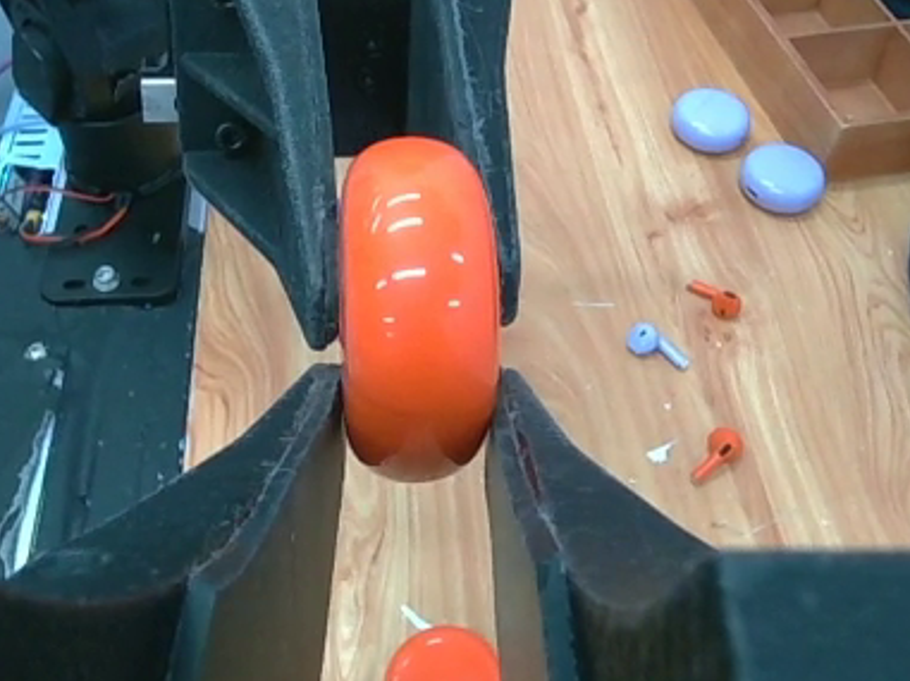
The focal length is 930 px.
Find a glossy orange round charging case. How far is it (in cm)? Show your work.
Location: (419, 228)
Endpoints: (420, 139), (420, 479)
Size in pixels = 479 − 139 = 340 px
Real size ≈ 4.7 cm
Depth = focal length × real size ÷ size in pixels = 930 × 4.7 ÷ 340 = 12.9 cm
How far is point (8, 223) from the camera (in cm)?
52.1
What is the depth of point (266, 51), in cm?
15.1
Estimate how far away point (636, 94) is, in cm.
62.5
